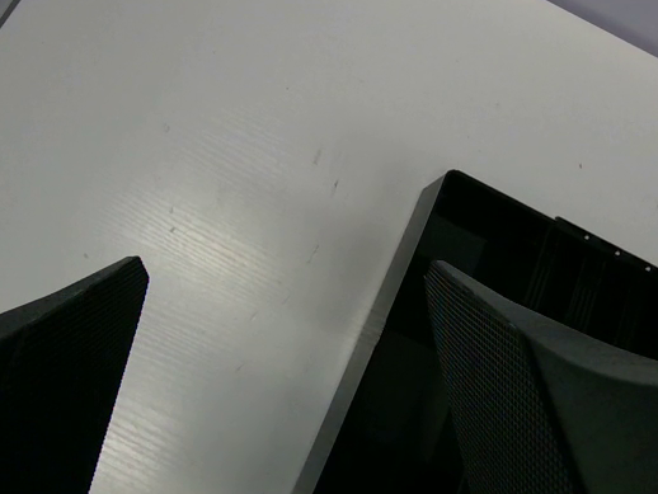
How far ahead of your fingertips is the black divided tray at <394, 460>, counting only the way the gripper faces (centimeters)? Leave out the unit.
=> 0.8
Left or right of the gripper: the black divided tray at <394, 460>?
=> right
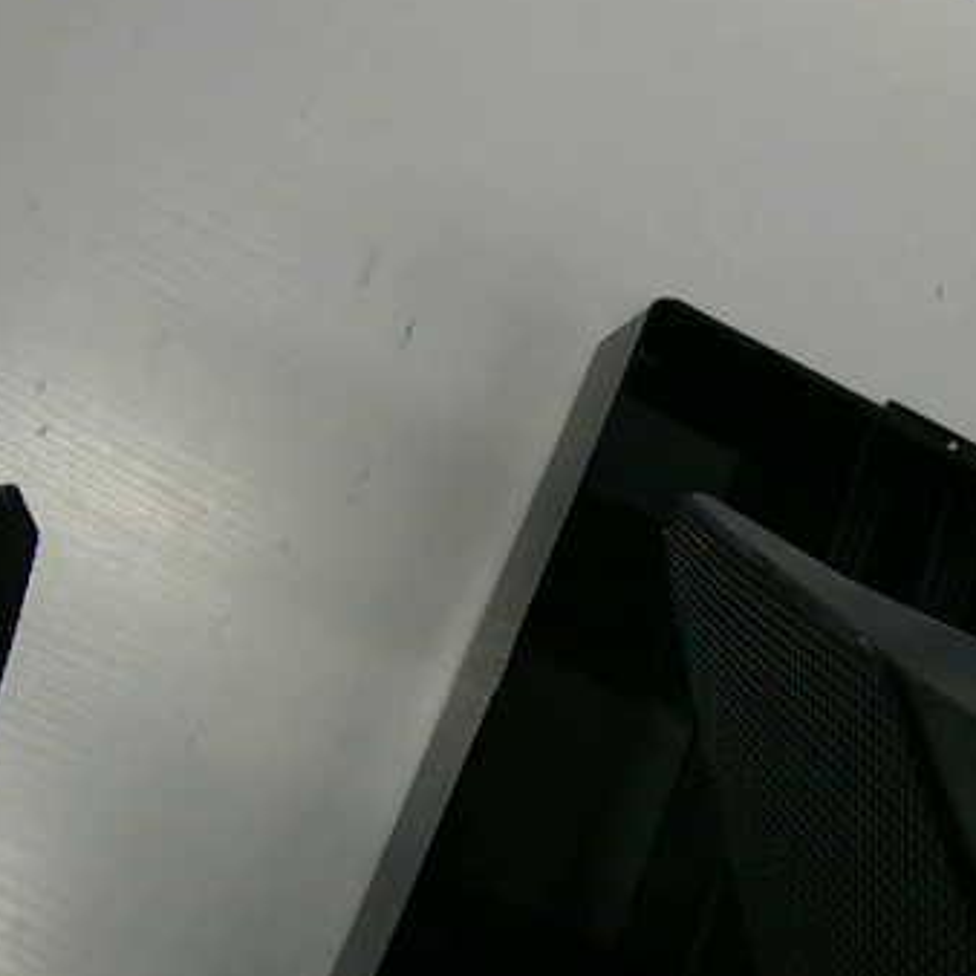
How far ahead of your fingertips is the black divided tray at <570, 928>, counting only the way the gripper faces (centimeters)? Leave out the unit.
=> 1.6
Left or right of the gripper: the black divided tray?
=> right
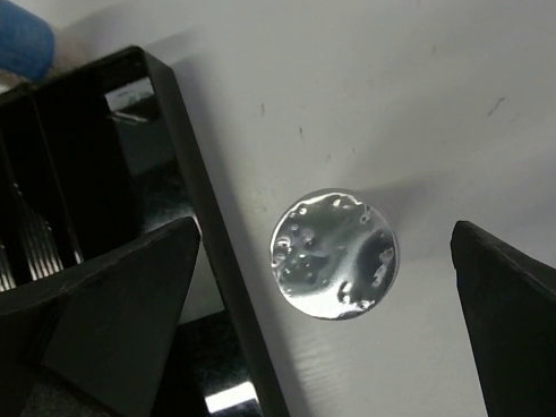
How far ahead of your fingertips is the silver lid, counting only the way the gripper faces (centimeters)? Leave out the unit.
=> 2.2
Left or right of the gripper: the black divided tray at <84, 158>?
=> left
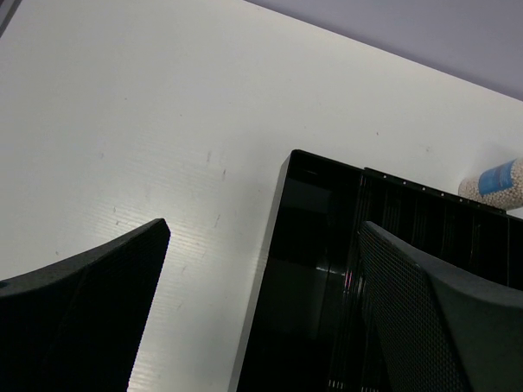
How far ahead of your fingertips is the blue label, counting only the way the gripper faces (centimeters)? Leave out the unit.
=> 19.8
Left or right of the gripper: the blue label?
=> right
